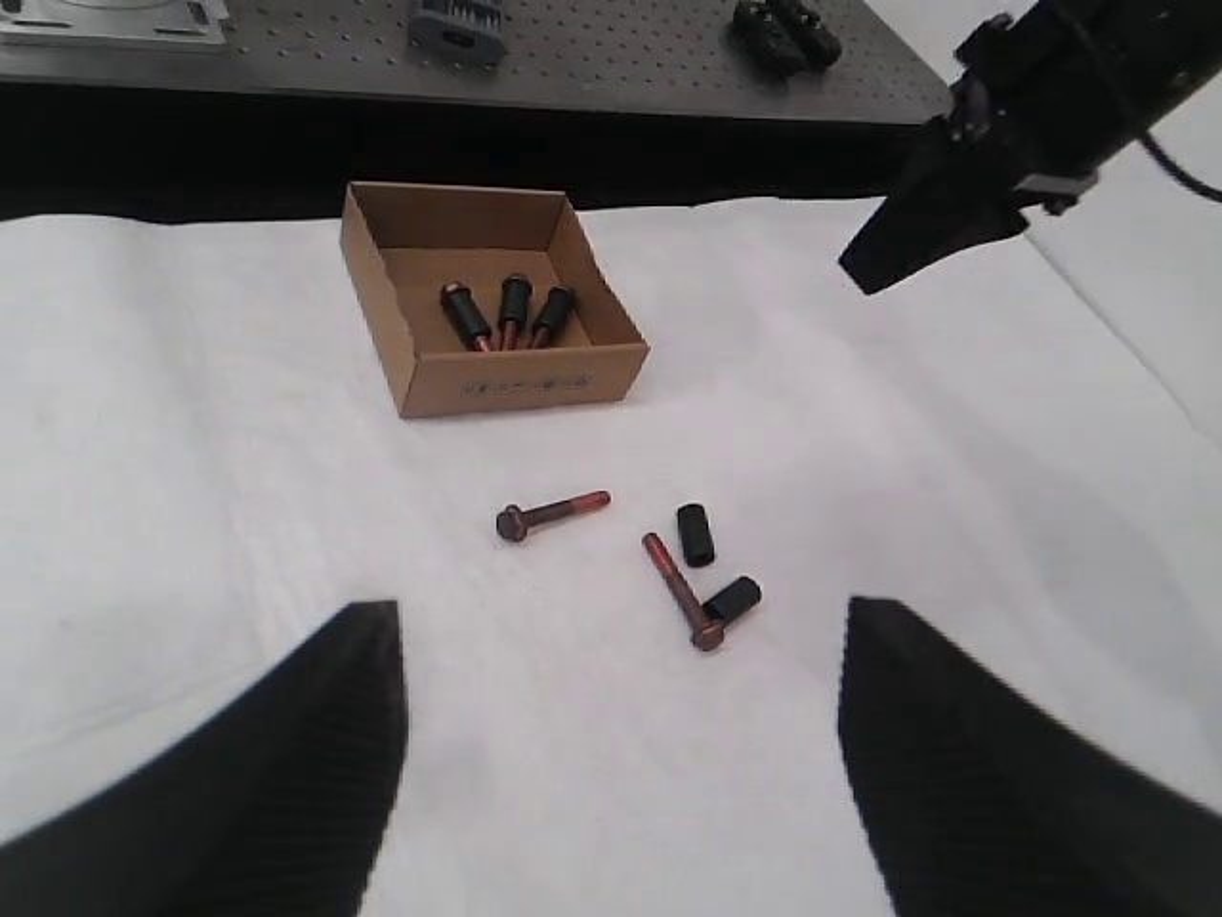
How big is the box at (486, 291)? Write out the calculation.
Physical size ≈ 15.7 cm
Endpoints: (362, 302), (604, 282)
Size in pixels = √((604 - 362)² + (302 - 282)²) = 243 px
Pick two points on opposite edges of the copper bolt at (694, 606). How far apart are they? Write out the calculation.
Physical size ≈ 7.3 cm
Endpoints: (658, 535), (715, 647)
Size in pixels = √((715 - 658)² + (647 - 535)²) = 126 px
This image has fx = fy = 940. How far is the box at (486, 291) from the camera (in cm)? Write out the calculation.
Depth = focal length · physical size / size in pixels = 940 · 15.7 / 243 = 60.7 cm
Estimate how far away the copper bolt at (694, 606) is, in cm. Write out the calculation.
Depth = focal length · physical size / size in pixels = 940 · 7.3 / 126 = 54.5 cm
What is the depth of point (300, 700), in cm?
9.0
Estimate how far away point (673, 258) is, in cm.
74.2
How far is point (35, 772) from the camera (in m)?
0.38
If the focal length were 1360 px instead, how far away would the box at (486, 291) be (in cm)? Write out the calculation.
Depth = focal length · physical size / size in pixels = 1360 · 15.7 / 243 = 87.9 cm
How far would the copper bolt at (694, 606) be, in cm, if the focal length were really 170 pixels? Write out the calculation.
Depth = focal length · physical size / size in pixels = 170 · 7.3 / 126 = 9.8 cm
